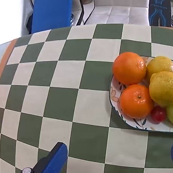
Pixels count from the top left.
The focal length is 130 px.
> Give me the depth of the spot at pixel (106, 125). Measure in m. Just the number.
0.248
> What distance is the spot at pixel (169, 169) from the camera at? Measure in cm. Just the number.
17.9
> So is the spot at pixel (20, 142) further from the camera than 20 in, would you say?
No.
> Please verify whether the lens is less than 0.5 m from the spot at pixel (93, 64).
Yes.
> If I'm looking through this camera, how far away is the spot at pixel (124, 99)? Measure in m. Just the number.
0.209
